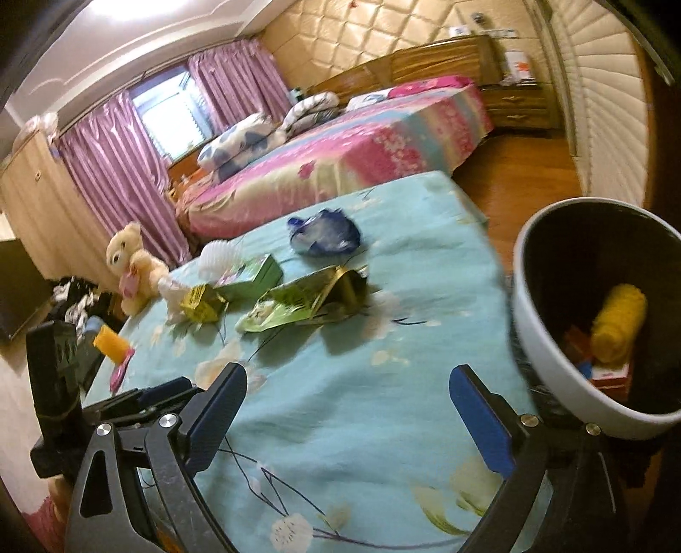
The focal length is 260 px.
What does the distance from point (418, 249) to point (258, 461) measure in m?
0.209

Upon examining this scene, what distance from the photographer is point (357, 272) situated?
0.195m

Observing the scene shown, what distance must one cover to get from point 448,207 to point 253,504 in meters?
0.303

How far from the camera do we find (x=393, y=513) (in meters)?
0.095

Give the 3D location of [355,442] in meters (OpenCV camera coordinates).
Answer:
(0.005, 0.083, 0.132)

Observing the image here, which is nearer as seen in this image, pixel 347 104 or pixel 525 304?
pixel 525 304

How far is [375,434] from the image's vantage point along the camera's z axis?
131 millimetres

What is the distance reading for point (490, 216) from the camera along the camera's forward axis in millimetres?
915

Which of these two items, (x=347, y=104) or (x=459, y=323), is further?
(x=347, y=104)

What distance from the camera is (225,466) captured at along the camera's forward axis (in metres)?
0.146

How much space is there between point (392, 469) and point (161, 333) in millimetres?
395

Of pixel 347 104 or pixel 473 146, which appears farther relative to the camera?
pixel 347 104

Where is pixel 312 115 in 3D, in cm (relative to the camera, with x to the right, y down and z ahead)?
(-25.0, -132.5, 161.7)

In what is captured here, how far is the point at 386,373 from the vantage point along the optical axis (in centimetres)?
15.6

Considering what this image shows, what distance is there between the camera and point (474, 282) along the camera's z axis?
0.173 meters

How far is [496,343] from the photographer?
135mm

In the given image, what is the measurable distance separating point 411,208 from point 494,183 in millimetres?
1105

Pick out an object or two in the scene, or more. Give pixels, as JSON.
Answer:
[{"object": "yellow roll", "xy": [619, 323]}]
